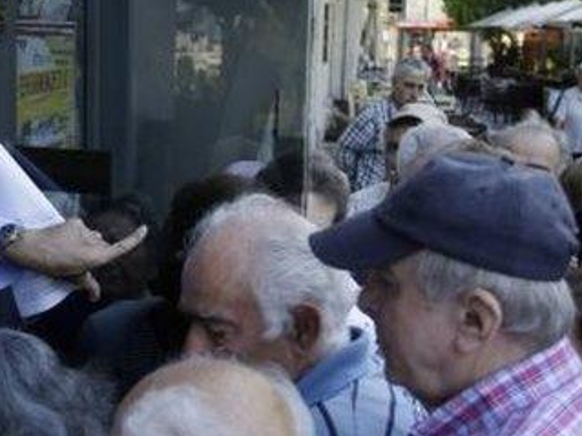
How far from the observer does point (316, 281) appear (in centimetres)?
253

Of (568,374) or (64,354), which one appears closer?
(568,374)

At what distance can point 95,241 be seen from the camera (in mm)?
3148

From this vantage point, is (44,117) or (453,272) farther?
(44,117)

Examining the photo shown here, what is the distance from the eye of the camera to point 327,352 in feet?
8.35

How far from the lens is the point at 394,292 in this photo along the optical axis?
216 centimetres

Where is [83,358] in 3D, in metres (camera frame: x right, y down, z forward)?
(-0.51, 0.34, 3.19)

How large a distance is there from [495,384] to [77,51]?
2.73 m

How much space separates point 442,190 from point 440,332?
0.74 feet

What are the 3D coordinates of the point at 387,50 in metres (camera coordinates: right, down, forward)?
(3.39, -6.01, 48.89)

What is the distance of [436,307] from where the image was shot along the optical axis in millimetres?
2123

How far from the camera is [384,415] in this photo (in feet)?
8.22

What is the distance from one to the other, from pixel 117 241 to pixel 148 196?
35.1 inches

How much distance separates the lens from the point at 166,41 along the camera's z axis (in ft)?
14.3

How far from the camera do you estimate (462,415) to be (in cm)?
209

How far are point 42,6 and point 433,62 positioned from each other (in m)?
41.1

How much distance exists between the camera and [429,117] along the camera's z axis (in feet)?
23.8

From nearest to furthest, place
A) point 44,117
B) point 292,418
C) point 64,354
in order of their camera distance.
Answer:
1. point 292,418
2. point 64,354
3. point 44,117

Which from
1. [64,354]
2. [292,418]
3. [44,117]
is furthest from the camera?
[44,117]

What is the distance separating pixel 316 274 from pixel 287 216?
0.58 feet

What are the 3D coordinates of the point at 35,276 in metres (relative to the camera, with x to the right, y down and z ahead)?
(-0.62, 0.14, 3.16)

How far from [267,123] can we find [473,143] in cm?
134
